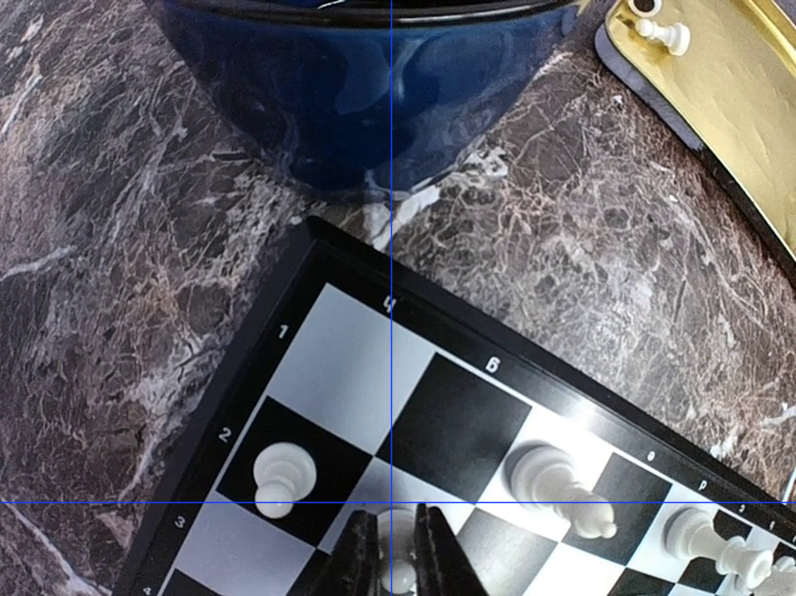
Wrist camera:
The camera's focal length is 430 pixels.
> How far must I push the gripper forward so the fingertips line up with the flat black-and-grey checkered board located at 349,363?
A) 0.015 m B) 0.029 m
B) 0.029 m
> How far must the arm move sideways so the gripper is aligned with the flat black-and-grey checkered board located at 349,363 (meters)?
0.012 m left.
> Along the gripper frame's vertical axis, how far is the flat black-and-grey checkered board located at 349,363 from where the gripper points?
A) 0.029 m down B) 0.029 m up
B) 0.029 m up
